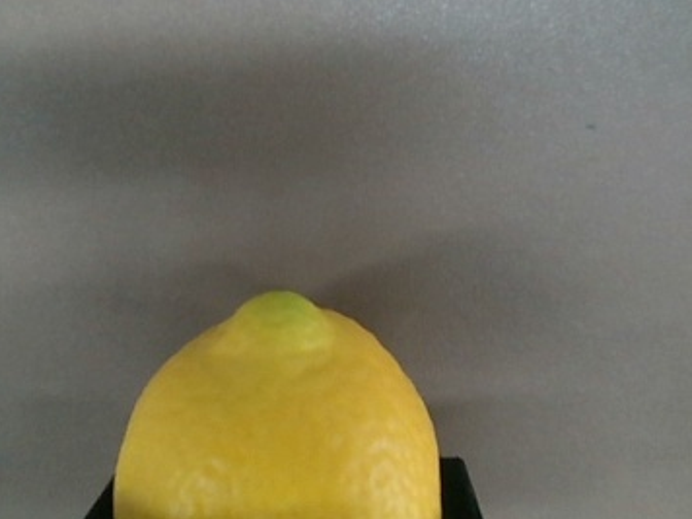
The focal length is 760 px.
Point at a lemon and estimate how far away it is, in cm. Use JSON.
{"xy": [278, 467], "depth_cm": 12.3}
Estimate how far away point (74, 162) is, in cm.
16.2
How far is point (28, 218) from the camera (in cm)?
16.5
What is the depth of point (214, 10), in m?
0.15
